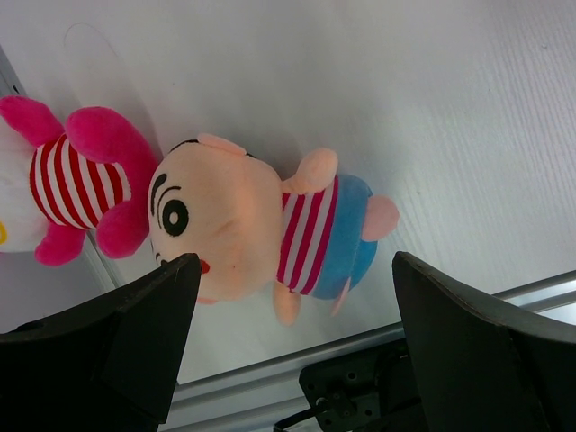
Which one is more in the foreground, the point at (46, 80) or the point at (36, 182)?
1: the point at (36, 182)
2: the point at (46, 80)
1: the point at (36, 182)
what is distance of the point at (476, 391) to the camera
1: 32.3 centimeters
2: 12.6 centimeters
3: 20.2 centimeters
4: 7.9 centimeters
4: 7.9 centimeters
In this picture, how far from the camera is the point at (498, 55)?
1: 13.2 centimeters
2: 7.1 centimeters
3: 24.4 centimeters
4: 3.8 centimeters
3: 24.4 centimeters
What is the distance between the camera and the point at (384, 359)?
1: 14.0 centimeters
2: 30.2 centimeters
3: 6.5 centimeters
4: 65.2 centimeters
2: 30.2 centimeters
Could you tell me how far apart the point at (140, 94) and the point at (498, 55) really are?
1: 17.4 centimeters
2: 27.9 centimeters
2: 27.9 centimeters
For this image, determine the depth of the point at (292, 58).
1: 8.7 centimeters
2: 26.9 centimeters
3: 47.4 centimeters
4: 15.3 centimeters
2: 26.9 centimeters
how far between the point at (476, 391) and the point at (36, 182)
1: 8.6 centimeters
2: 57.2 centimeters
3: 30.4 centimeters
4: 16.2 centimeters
3: 30.4 centimeters
